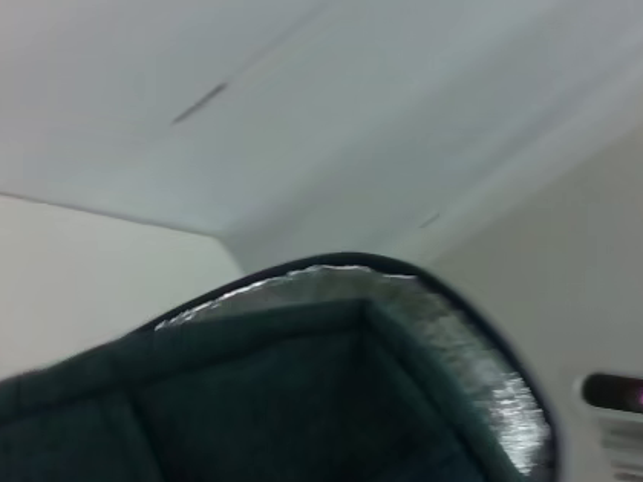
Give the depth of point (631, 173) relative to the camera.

142 centimetres

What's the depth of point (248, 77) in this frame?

62 centimetres

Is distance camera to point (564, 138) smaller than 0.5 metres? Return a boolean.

false

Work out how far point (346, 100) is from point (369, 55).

6 centimetres

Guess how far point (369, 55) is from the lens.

69 centimetres

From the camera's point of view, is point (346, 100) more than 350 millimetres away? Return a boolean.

true

